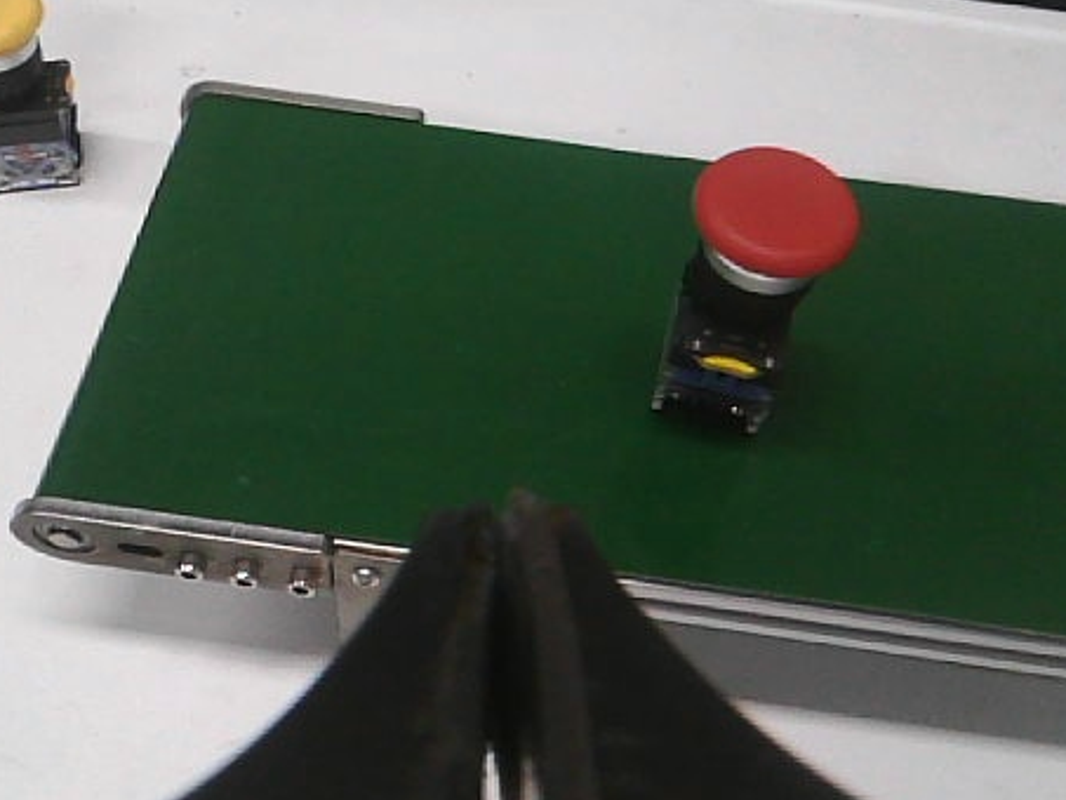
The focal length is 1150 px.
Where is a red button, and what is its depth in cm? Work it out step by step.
Location: (773, 208)
Edge pixels: (695, 212), (857, 212)
Apparent size = 857 - 695 = 162 px
Actual size ~ 3.7 cm
Distance from the camera = focal length * actual size / apparent size = 1150 * 3.7 / 162 = 26.3 cm
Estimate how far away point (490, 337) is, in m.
0.332
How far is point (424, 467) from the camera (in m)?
0.305
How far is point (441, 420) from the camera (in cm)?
31.4
